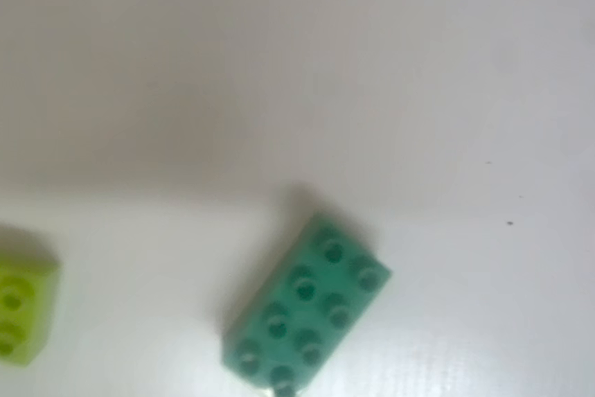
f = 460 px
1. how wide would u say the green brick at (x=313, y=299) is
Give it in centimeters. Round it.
about 3cm
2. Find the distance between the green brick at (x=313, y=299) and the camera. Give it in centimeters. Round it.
about 16cm
